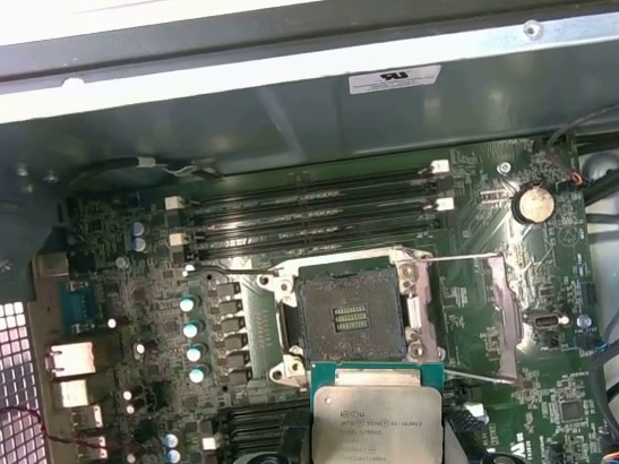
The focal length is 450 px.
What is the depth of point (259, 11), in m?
0.11
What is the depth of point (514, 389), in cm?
26.3
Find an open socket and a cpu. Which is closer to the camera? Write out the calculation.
Open socket: at (350, 318), depth: about 26.1 cm
Cpu: at (377, 443), depth: about 14.3 cm
Comparison: 14.3 < 26.1
Closer: cpu
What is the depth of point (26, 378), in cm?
22.3
